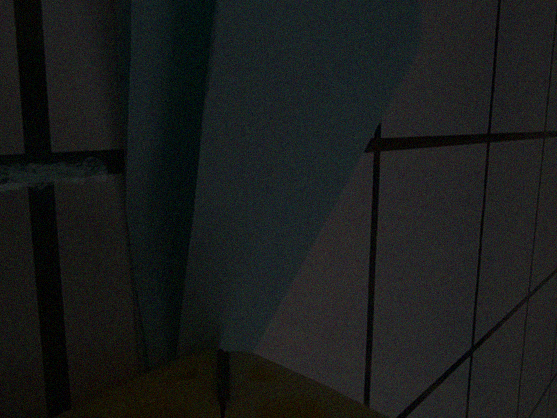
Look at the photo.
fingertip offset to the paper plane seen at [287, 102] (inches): right 1, up 2, forward 1
